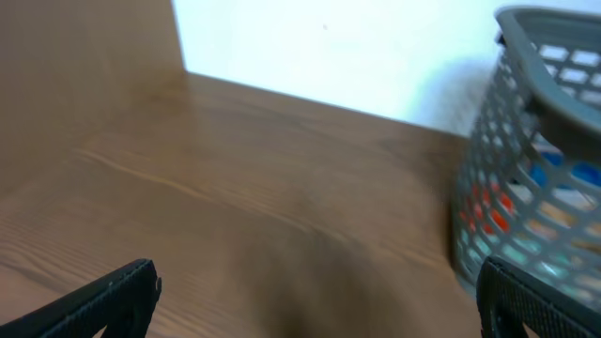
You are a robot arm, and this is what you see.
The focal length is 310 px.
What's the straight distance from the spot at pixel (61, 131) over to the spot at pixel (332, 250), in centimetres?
50.3 cm
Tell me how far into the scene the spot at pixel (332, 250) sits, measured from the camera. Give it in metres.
0.430 m
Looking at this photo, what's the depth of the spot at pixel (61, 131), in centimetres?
52.3 cm
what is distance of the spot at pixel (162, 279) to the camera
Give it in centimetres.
8.4 cm
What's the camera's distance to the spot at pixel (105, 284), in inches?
2.7 in
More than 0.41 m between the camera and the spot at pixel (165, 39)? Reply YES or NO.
YES
